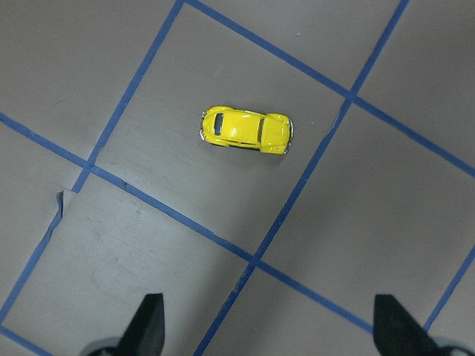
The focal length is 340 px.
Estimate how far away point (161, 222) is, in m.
0.436
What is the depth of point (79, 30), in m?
0.419
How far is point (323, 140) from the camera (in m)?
0.436
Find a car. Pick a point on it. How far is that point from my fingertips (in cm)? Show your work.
Where the fingertips would meet: at (266, 302), depth ≈ 16.0 cm
Car: at (228, 126), depth ≈ 39.7 cm
Forward = object depth − fingertip depth = 39.7 − 16.0 = 23.7 cm
Right of the fingertips ≈ -2.5 cm
Down from the fingertips ≈ -11.9 cm
Total distance = √(forward² + right² + down²) = √(23.7² + (-2.5)² + (-11.9)²) = 26.6 cm
